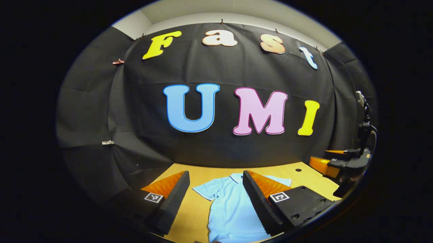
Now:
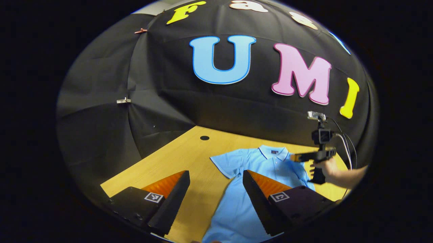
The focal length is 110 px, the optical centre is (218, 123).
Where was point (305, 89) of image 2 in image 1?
[261, 126]
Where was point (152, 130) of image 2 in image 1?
[136, 167]
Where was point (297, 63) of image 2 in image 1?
[254, 104]
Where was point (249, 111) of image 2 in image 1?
[217, 150]
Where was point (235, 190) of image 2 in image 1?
[218, 207]
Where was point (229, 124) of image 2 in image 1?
[201, 160]
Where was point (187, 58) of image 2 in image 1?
[162, 105]
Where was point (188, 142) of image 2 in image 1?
hidden
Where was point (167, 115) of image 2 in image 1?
[148, 155]
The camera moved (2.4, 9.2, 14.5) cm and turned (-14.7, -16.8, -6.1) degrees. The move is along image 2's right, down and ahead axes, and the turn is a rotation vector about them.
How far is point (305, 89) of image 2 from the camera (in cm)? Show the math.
Match in image 1: (261, 126)
Lens distortion: too large to triangulate
Estimated depth ≈ 37.2 cm
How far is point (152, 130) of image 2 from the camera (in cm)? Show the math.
Match in image 1: (136, 167)
Lens distortion: too large to triangulate
Estimated depth ≈ 64.2 cm
